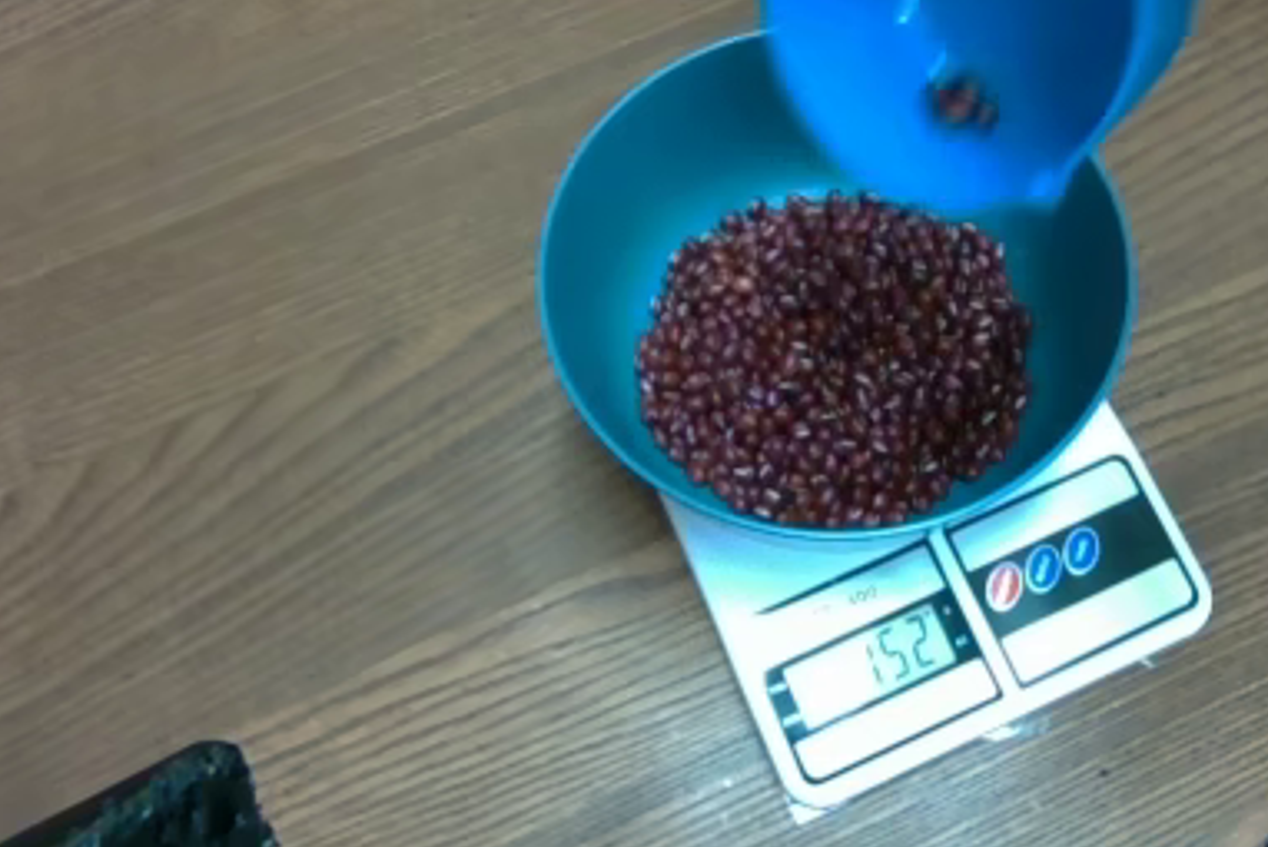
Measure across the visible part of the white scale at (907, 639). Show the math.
Real size: about 15.2 cm
Edge pixels: (731, 663), (1151, 478)
Apparent size = sqrt((1151 - 731)^2 + (663 - 478)^2) = 459 px
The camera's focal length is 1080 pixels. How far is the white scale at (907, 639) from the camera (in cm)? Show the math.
Depth = focal length * real size / apparent size = 1080 * 15.2 / 459 = 35.8 cm
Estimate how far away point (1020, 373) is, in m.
0.343
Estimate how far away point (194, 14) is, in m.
0.480
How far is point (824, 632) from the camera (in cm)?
34.5
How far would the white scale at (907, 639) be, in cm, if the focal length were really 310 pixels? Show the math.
Depth = focal length * real size / apparent size = 310 * 15.2 / 459 = 10.3 cm
